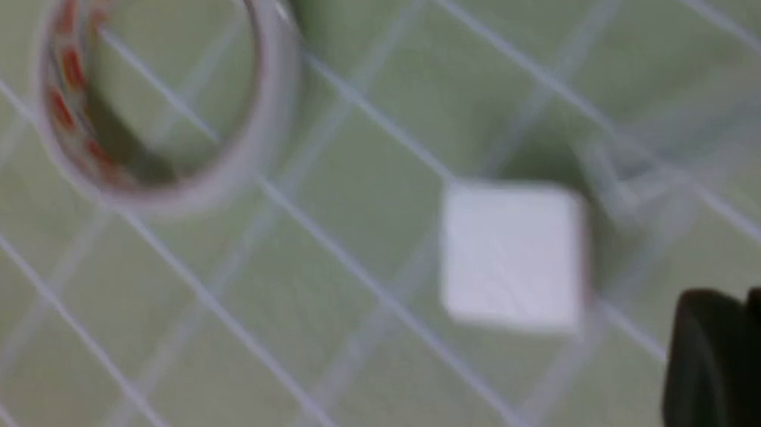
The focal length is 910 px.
How wide is the white charger at 515,236, so I know how far to open the claw?
Looks like 3.9 cm.
What's the camera's distance to the white charger at 515,236?
I'd estimate 24.8 cm.
